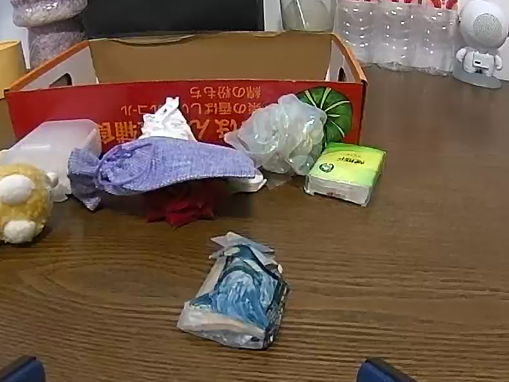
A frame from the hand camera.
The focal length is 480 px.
Q: Suppose the green tissue pack at <347, 170> stays put and the purple cloth pouch at <176, 167> is blown toward it. Would the purple cloth pouch at <176, 167> drift to the right in the photo?
A: yes
Q: Which way, right or left in the camera view, would the purple cloth pouch at <176, 167> need to slide to close the horizontal gap with the green tissue pack at <347, 170>?
A: right
Q: If someone blew on the open red cardboard box at <86, 109> from the side facing the middle of the photo, which way would it drift in the image, left or right?
A: left
